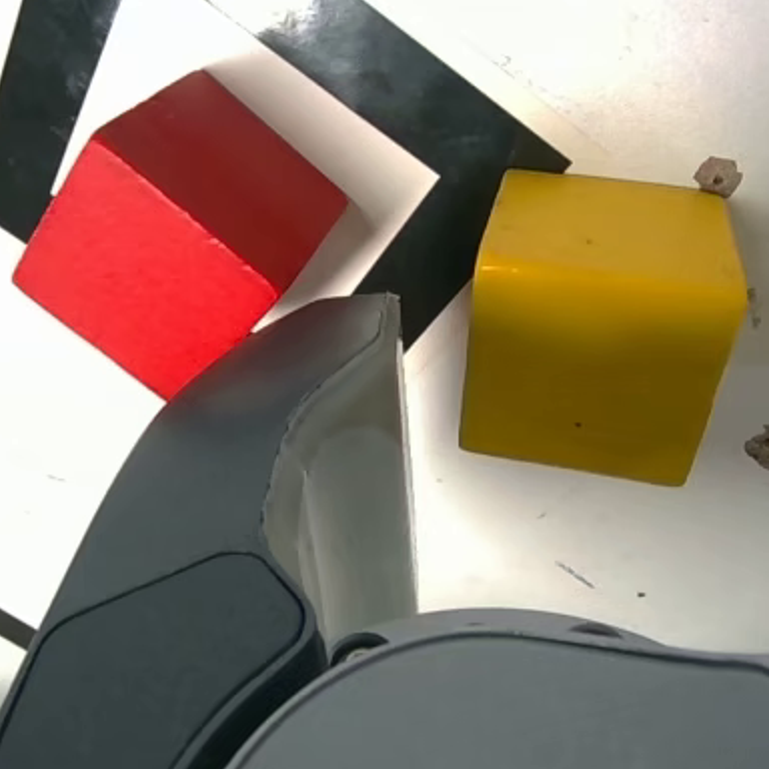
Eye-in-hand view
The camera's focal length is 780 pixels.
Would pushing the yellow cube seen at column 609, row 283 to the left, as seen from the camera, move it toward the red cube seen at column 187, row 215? yes
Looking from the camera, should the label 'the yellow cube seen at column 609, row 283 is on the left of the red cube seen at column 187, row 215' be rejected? yes
